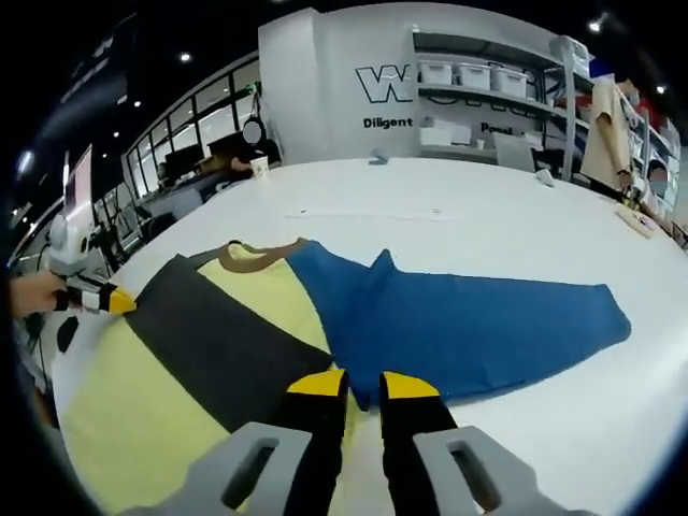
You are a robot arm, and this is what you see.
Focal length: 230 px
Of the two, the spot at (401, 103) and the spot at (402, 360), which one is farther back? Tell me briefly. The farther one is the spot at (401, 103).
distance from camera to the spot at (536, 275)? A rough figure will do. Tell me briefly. 20 cm or so.
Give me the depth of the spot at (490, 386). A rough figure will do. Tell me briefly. About 12 cm from the camera.
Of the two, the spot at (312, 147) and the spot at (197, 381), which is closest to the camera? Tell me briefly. The spot at (197, 381), I think.
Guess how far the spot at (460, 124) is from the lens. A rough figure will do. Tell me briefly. About 186 cm.
